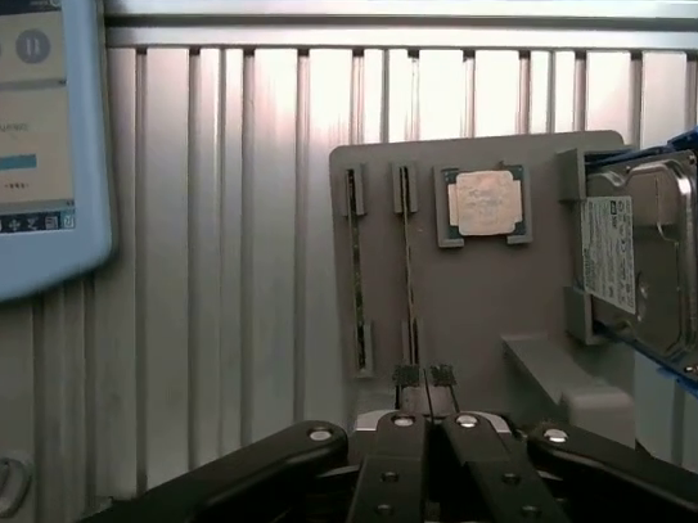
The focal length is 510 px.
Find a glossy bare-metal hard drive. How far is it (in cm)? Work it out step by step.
Position in the image: (663, 260)
Edges: (664, 365), (665, 148)
Apparent size = sqrt((665 - 664)^2 + (365 - 148)^2) = 217 px
Actual size ≈ 10.3 cm
Distance = focal length * actual size / apparent size = 510 * 10.3 / 217 = 24.2 cm
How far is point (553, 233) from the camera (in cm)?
35.6
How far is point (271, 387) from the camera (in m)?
0.372
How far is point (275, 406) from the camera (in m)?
0.371
